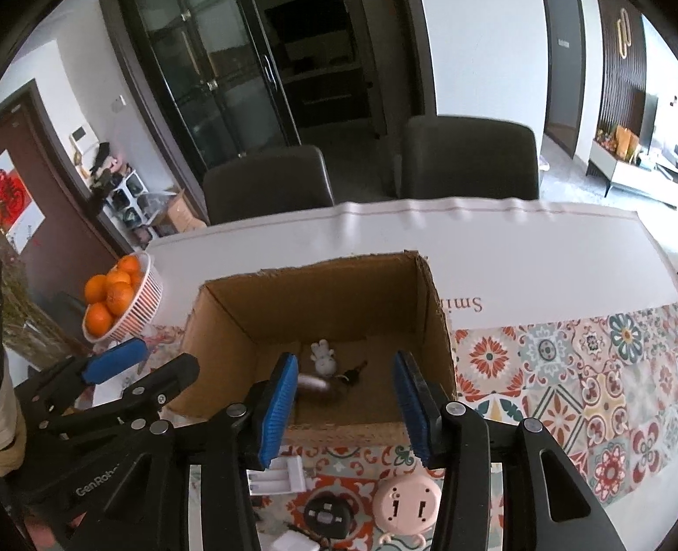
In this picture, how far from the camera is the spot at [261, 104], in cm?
118.9 centimetres.
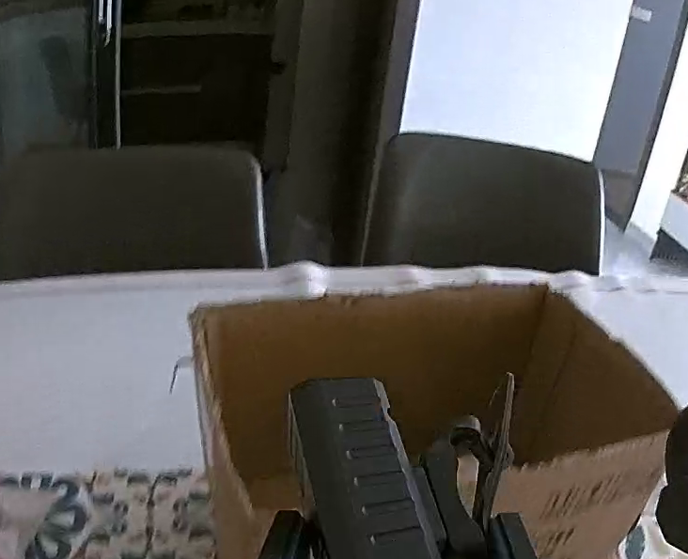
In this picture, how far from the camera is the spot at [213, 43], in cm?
295.1 centimetres.
